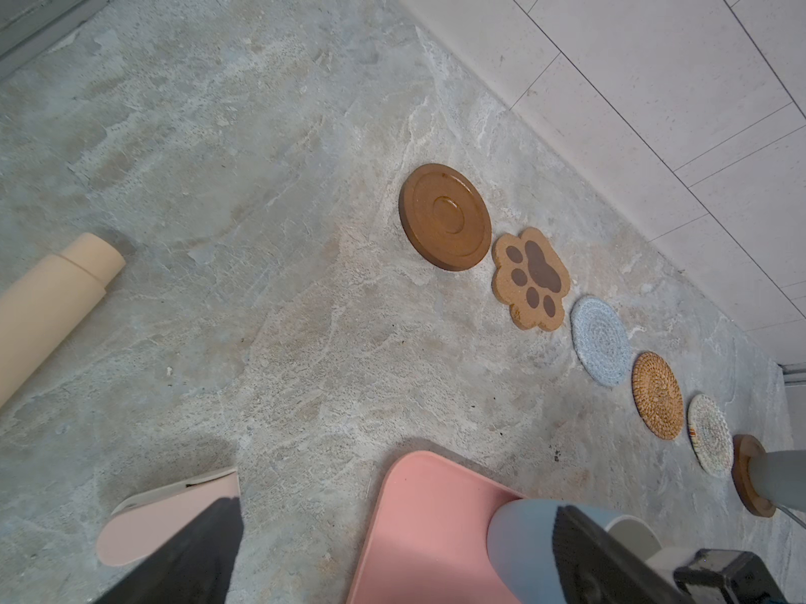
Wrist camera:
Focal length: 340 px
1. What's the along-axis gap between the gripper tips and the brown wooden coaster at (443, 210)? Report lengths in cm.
29.8 cm
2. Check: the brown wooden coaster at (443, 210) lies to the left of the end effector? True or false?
false
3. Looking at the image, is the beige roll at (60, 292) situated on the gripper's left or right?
left
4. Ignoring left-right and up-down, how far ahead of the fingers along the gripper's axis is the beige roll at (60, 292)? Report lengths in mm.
104 mm
